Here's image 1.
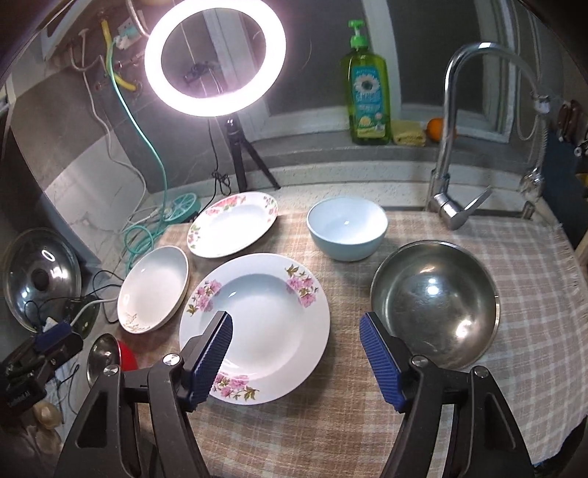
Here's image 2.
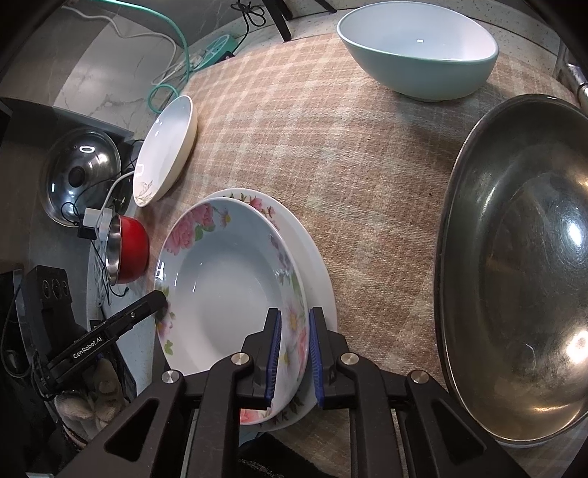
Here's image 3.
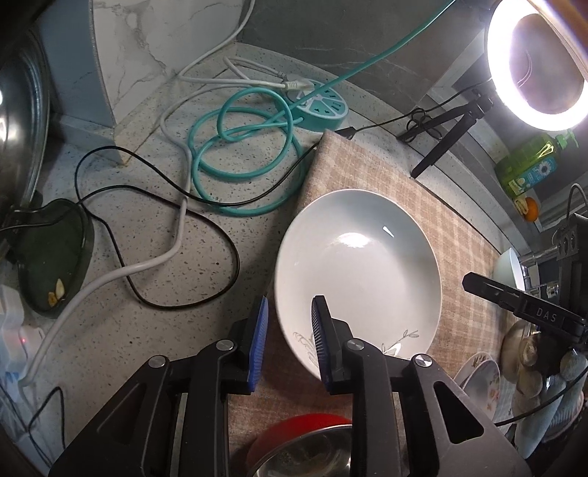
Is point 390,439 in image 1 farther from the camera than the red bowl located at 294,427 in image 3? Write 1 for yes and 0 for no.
1
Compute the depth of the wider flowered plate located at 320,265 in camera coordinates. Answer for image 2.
About 4.9 inches
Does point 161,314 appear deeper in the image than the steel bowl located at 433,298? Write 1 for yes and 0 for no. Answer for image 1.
1
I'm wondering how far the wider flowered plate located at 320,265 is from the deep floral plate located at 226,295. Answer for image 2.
About 3.7 inches
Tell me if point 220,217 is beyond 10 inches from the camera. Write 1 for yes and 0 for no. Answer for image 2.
0
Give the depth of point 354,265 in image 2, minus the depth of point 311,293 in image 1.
-5.0 inches
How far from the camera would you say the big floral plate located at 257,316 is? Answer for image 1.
About 11.5 inches
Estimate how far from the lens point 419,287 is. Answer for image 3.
About 8.3 inches
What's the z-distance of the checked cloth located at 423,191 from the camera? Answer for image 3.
About 11.4 inches
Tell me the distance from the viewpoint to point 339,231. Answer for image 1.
About 13.0 inches
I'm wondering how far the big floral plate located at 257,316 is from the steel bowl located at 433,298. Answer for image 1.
About 8.7 inches
